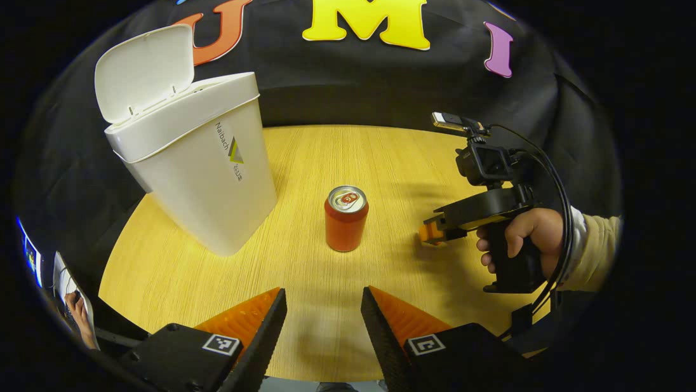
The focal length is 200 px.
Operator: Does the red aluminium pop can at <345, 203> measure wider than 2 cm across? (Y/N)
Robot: Y
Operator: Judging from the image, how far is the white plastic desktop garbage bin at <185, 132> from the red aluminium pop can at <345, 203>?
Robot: 21.6 cm
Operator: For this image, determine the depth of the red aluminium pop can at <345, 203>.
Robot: 26.3 cm
